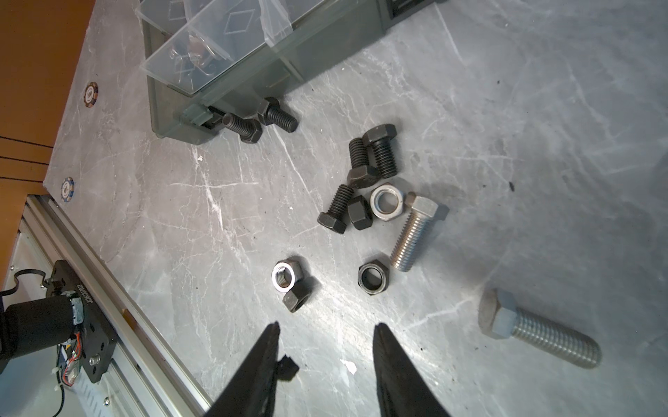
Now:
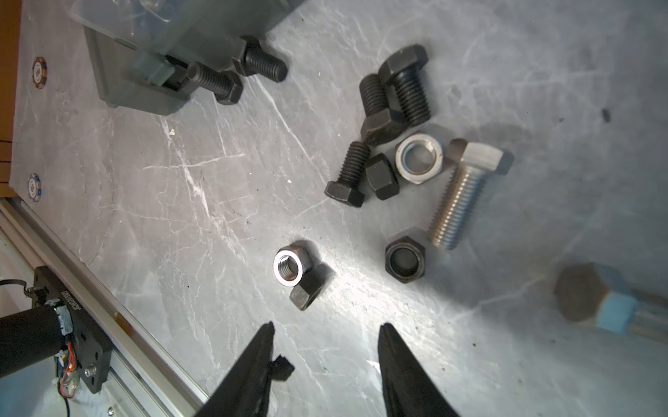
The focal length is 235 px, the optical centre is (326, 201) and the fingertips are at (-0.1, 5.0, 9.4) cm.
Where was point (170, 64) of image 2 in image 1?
[210, 111]
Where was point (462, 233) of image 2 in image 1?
[415, 260]
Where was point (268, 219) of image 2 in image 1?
[271, 237]
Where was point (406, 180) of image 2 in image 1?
[377, 217]
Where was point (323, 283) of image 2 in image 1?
[310, 292]
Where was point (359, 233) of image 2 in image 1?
[341, 254]
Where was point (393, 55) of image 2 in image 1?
[372, 129]
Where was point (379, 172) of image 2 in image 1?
[357, 210]
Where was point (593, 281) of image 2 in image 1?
[494, 301]
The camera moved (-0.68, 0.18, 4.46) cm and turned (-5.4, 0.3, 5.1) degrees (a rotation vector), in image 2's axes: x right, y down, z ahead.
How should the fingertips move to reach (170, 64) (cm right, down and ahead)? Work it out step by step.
In image 1: (210, 111)
Lens distortion: small
With the camera's turn undone = (210, 111) rotated by (5.4, -0.3, -5.1) degrees = (195, 96)
Parallax in y = 96 - 64 = 32 px
Pixels from centre = 96 - 201 = -105 px
Depth = (focal length * move down - pixels from centre * move ahead) / parallax = (235 * 0.18 - (-105) * 4.46) / 32 = (42.3 - (-468.3)) / 32 = 510.6 / 32 = 16.0 cm
Right of the camera ~ -10.7 cm
Down from the camera ~ -8.9 cm
Offset = (right, down, depth) - fingertips = (-10.7, -8.9, 16.0) - (-0.1, 5.0, 9.4) = (-10.6, -13.9, 6.6) cm
Between the fingers? no
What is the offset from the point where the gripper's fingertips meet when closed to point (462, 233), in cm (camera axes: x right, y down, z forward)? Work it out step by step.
In image 1: (415, 260)
Lens distortion: small
With the camera's turn undone = (415, 260) rotated by (5.4, -0.3, -5.1) degrees = (416, 229)
Parallax in x = 416 - 462 = -46 px
Pixels from centre = 416 - 326 = 90 px
Depth = (focal length * move right - pixels from centre * move ahead) / parallax = (235 * (-0.68) - 90 * 4.46) / (-46) = (-159.8 - 401.4) / (-46) = -561.2 / (-46) = 12.2 cm
Right of the camera = (x - centre x) * depth / focal length = (462 - 326) * 12.2 / 235 = 7.1 cm
Down from the camera = (y - centre y) * depth / focal length = (233 - 201) * 12.2 / 235 = 1.7 cm
Offset = (right, down, depth) - fingertips = (7.1, 1.7, 12.2) - (-0.1, 5.0, 9.4) = (7.2, -3.3, 2.8) cm
Between the fingers? no
